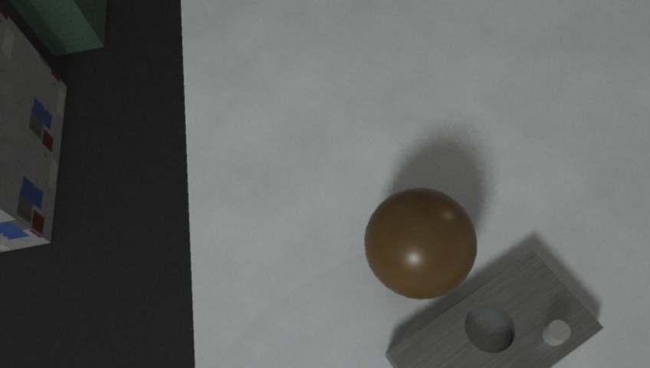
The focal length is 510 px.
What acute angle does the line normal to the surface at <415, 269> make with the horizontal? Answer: 40°.
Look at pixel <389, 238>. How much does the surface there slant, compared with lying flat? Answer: 37°.
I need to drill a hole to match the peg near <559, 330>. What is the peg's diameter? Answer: 0.5 inches.
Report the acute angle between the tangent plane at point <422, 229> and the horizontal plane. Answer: 9°.
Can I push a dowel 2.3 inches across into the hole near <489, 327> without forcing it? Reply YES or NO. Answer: NO.
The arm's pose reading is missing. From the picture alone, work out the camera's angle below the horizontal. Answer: 61°.
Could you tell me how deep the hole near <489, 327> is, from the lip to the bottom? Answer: 0.5 inches.
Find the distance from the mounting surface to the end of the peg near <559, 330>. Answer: 0.5 inches.
